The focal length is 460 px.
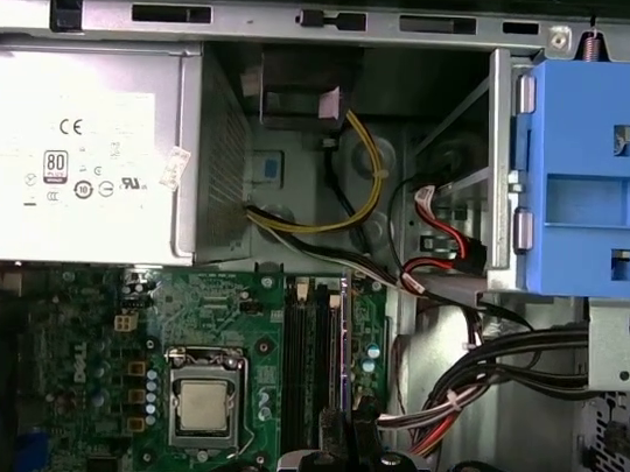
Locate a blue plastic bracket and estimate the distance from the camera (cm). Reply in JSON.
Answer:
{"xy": [585, 183], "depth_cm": 16.2}

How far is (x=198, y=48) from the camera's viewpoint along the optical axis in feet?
0.55

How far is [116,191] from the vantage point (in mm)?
167

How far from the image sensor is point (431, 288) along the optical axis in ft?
0.78

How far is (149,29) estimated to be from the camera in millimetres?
160

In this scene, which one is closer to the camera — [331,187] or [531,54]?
[531,54]

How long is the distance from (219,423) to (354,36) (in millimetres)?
248

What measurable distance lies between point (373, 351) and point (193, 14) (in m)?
0.22

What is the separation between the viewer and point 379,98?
258 mm

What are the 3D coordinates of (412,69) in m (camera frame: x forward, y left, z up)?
(0.193, -0.041, 0.069)

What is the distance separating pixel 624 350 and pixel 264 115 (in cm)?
15.5

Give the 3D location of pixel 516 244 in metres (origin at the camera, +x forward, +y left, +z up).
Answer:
(0.163, -0.071, -0.003)

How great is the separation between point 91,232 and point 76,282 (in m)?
0.16

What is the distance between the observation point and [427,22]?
0.529 ft

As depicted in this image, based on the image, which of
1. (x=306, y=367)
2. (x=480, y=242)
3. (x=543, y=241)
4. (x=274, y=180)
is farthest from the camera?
(x=274, y=180)

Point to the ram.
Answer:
[349,357]

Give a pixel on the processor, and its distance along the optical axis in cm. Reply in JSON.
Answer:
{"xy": [204, 404], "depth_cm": 29.8}

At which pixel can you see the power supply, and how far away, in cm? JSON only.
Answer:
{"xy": [64, 149], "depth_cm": 16.7}

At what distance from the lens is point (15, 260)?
16.7 centimetres

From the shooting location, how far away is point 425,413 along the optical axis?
0.25 metres

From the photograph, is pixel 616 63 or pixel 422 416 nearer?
pixel 616 63
